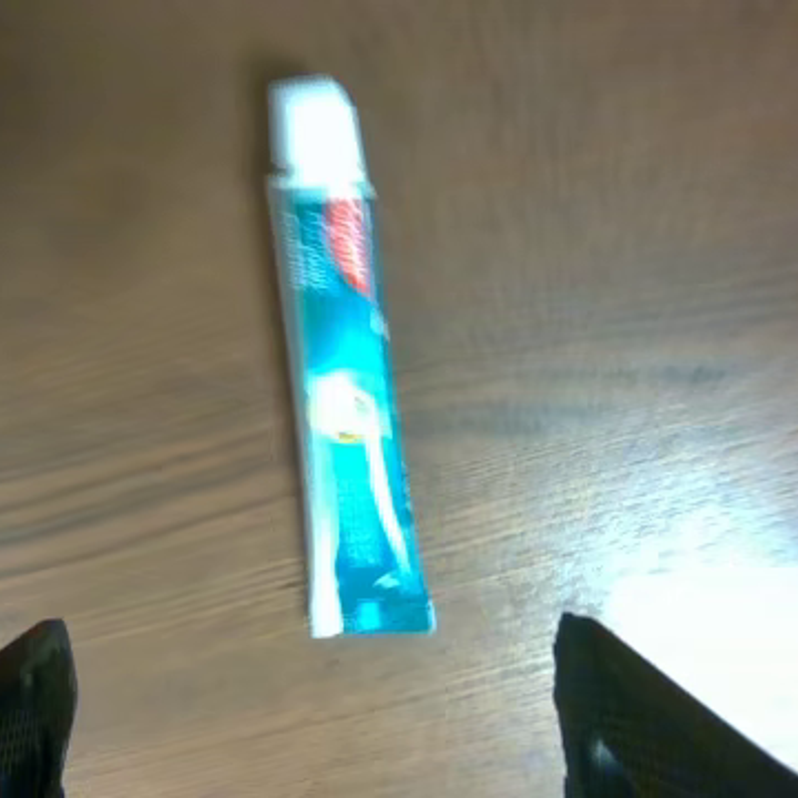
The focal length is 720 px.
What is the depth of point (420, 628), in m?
0.214
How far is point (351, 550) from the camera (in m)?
0.206
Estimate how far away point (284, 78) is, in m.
0.194
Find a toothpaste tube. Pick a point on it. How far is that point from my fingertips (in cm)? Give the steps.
Where the fingertips would meet: at (295, 660), depth ≈ 9.5 cm
Toothpaste tube: at (371, 599), depth ≈ 21.2 cm
Forward = object depth - fingertip depth = 21.2 - 9.5 = 11.7 cm
Right of the fingertips ≈ 2.2 cm
Down from the fingertips ≈ 2.5 cm
Distance = √(forward² + right² + down²) = √(11.7² + 2.2² + 2.5²) = 12.2 cm
